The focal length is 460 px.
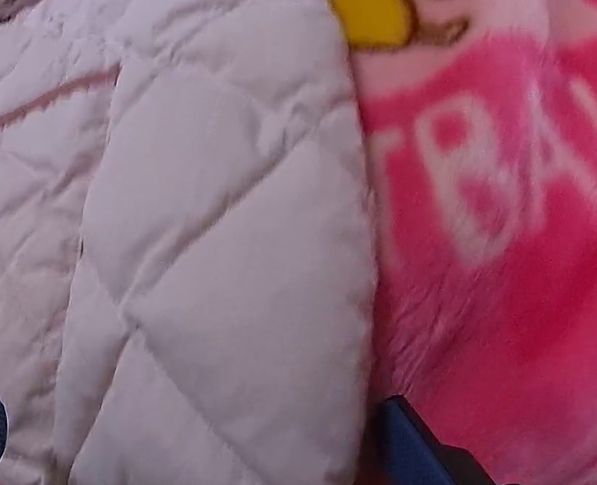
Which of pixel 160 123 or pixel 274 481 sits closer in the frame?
pixel 274 481

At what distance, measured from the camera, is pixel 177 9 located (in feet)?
0.601

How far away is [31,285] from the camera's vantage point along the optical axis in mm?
122

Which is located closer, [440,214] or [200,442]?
[200,442]

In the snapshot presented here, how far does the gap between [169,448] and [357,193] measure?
0.250 ft

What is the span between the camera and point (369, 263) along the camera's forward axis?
0.107 m

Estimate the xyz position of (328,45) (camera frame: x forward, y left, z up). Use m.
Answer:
(0.149, -0.013, 0.068)

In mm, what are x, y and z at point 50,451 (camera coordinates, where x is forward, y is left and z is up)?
(103, 66, -58)

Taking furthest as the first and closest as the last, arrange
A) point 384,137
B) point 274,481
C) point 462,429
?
point 384,137 > point 462,429 > point 274,481

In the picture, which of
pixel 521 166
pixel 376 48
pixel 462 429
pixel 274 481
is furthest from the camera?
pixel 376 48

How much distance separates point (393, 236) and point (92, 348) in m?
0.086

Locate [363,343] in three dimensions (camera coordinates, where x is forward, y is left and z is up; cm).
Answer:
(9.5, -1.4, -2.1)

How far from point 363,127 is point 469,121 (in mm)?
39

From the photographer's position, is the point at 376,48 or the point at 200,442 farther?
the point at 376,48

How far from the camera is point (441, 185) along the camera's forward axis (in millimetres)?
126

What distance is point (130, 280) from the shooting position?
109 mm

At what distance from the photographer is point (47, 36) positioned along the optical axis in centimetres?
23.1

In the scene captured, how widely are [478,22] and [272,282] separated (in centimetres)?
13.3

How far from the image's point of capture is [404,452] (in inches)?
3.65

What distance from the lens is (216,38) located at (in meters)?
0.163

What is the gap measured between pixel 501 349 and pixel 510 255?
25 mm

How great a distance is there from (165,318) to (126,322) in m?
0.012

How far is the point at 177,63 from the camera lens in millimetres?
161
